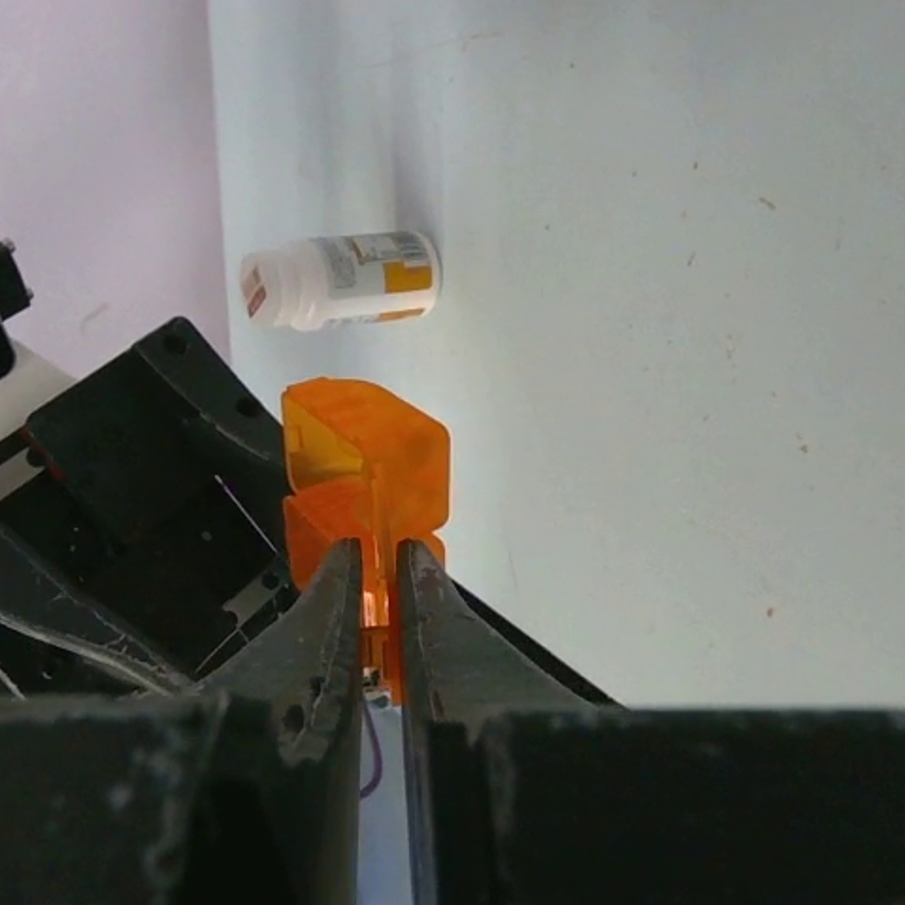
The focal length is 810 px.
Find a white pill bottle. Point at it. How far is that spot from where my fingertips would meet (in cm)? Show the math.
Where the fingertips would meet: pixel (384, 549), depth: about 14.9 cm
White pill bottle: pixel (329, 281), depth: about 42.7 cm
Ahead = object depth - fingertip depth = 42.7 - 14.9 = 27.8 cm
Right of the fingertips: about -3.0 cm
Down from the fingertips: about -10.9 cm
Total distance = sqrt(ahead^2 + right^2 + down^2) = sqrt(27.8^2 + (-3.0)^2 + (-10.9)^2) = 30.0 cm
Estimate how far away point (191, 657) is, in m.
0.25
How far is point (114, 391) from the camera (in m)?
0.26
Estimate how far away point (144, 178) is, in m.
0.73
